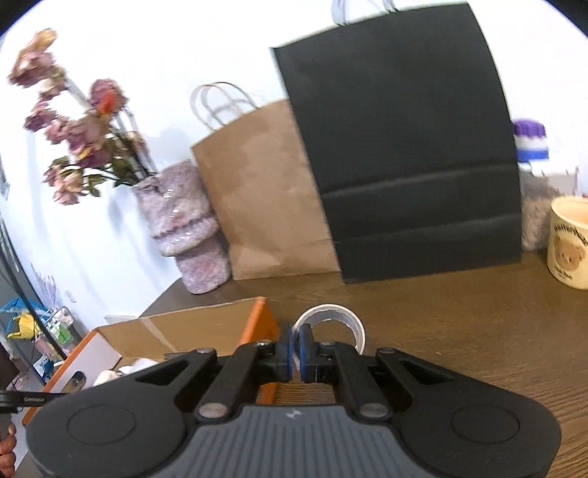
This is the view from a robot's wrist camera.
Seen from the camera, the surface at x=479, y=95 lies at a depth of 8 inches.
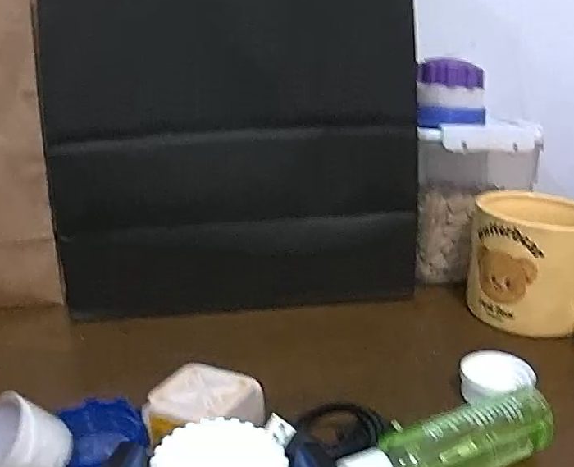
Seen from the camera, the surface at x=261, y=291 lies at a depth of 17 inches.
